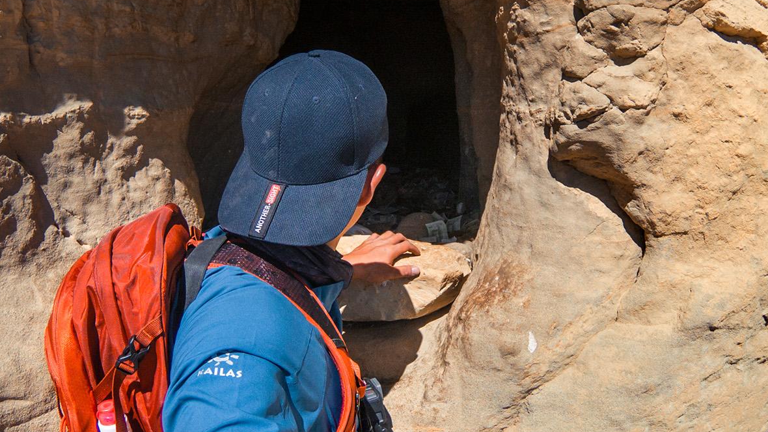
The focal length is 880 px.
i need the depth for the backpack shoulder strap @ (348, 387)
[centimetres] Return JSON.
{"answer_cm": 105.1}
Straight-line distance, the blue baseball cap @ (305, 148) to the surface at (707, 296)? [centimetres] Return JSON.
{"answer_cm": 71.2}
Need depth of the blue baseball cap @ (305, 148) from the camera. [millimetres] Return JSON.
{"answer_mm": 1024}
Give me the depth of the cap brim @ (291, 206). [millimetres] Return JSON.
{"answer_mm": 1019}
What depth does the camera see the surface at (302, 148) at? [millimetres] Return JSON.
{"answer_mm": 1025}
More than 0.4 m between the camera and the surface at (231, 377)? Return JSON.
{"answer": true}
